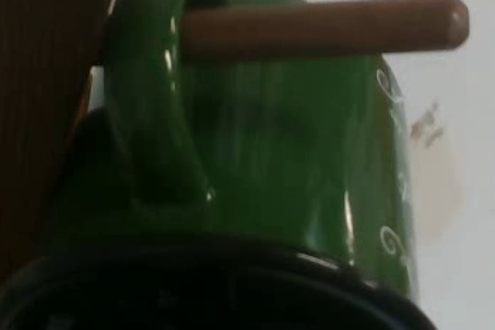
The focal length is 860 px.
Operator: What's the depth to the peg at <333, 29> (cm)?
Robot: It's about 13.8 centimeters away.
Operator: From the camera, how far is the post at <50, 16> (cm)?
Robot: I'd estimate 13.2 centimeters.
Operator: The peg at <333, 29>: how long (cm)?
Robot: Probably 4.7 centimeters.
